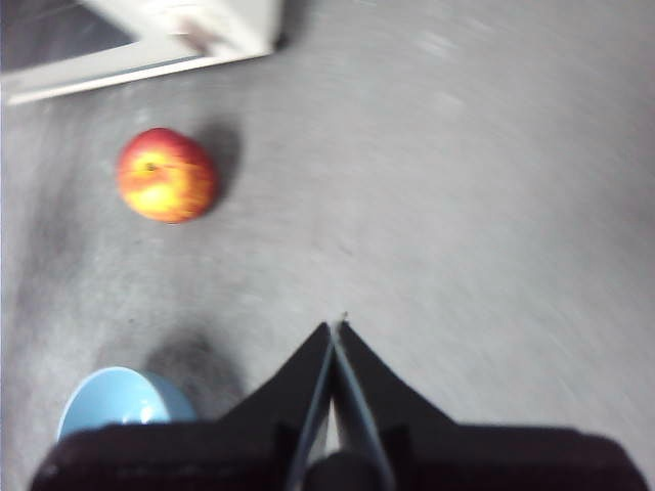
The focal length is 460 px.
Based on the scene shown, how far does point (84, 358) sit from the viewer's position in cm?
43.8

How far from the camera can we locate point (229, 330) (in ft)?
1.216

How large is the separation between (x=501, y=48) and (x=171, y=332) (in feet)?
1.109

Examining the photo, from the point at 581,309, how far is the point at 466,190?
0.100 m

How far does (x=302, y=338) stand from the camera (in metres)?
0.341

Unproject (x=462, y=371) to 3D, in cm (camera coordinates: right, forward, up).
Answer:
(7.9, 28.8, -8.0)

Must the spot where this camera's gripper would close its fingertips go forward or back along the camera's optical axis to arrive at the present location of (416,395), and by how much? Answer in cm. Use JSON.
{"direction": "back", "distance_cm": 4.4}

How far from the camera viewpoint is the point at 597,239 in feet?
0.880

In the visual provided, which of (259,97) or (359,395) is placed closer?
(359,395)

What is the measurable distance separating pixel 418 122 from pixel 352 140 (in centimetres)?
5.1

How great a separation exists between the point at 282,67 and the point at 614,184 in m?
0.267

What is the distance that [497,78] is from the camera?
31.0 centimetres

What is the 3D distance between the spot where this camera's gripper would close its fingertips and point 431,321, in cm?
18.1

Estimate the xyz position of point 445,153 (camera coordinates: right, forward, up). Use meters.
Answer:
(0.075, 0.317, 0.062)

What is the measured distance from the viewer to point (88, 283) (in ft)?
1.488

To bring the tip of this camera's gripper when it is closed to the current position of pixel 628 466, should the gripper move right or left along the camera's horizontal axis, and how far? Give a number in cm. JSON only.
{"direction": "right", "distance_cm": 3.4}

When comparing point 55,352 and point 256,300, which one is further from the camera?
point 55,352

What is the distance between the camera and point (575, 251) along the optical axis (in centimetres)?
27.2

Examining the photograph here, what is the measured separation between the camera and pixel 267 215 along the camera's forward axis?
1.230 ft

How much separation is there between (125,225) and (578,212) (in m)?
0.387

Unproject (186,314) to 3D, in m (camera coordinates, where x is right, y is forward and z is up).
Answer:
(-0.127, 0.393, -0.060)

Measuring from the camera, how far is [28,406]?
0.460 meters

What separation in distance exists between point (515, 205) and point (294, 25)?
243 millimetres

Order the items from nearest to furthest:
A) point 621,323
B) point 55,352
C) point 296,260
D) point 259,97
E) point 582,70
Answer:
point 621,323 → point 582,70 → point 296,260 → point 259,97 → point 55,352

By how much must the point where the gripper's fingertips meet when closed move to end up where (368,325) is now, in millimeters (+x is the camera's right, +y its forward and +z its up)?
(23, 186, -31)

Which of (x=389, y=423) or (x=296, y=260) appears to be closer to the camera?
(x=389, y=423)

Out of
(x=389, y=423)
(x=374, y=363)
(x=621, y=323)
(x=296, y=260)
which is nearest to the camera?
(x=389, y=423)
